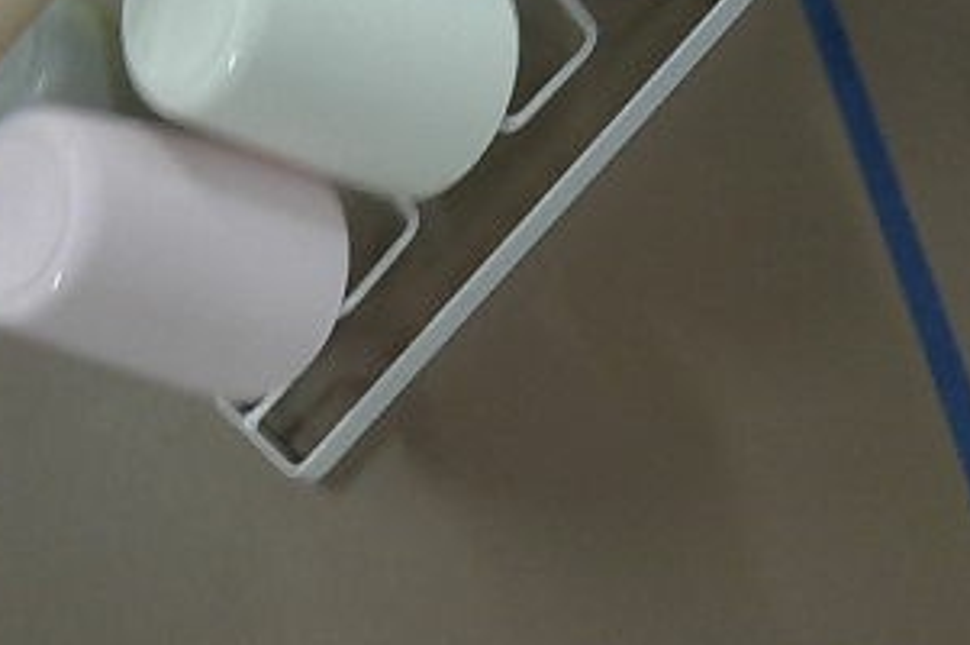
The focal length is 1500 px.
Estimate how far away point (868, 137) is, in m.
0.476
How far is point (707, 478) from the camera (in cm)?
46.3
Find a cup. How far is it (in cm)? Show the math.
Pixel: (165, 256)
Opposite edges: (109, 363), (184, 136)
Size in the image = √((184 - 109)² + (363 - 136)²) = 239 px
Actual size ≈ 6.0 cm
Depth = focal length × actual size / size in the image = 1500 × 6.0 / 239 = 37.7 cm
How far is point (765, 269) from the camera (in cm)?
47.5
